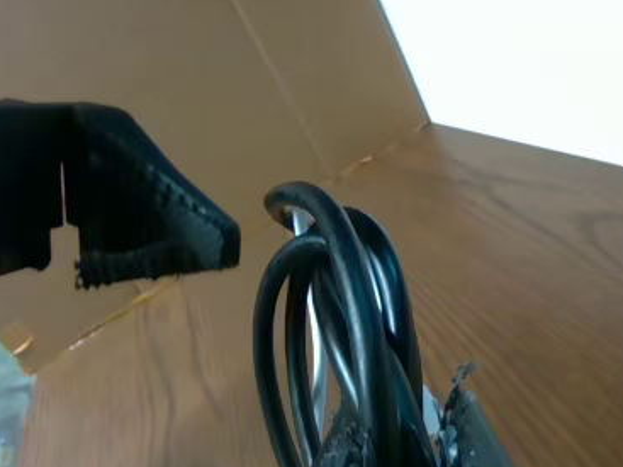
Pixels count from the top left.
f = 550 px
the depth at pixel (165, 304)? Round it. 92 cm
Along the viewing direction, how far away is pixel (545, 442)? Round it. 37 cm
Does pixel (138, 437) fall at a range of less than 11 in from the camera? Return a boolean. false
